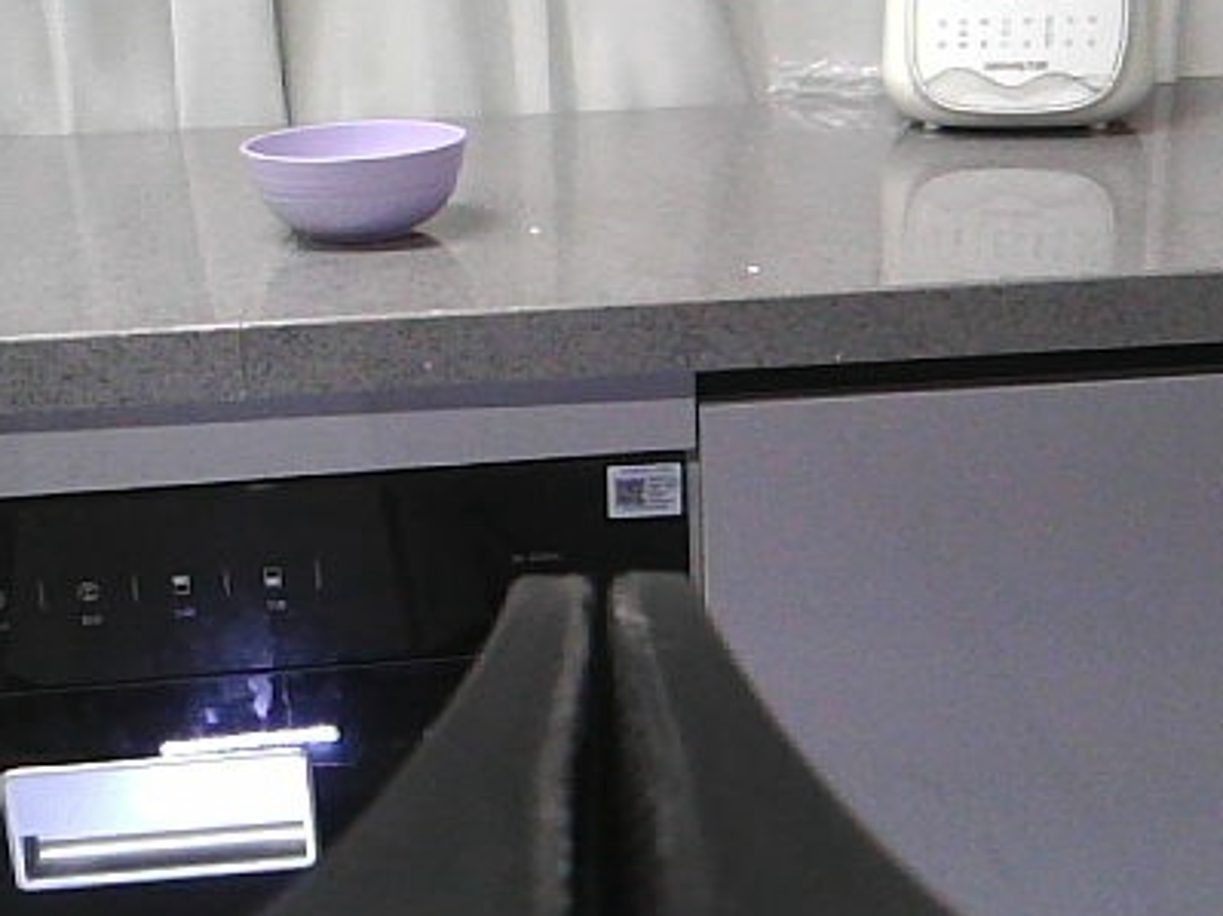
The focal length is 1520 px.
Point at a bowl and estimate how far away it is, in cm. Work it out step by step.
Position in the image: (344, 179)
Edge pixels: (252, 180), (455, 180)
Size in pixels = 455 - 252 = 203 px
Actual size ~ 11.4 cm
Distance = focal length * actual size / size in pixels = 1520 * 11.4 / 203 = 85.4 cm
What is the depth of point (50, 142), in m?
1.291
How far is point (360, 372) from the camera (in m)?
0.746
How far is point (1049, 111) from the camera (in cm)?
110.9
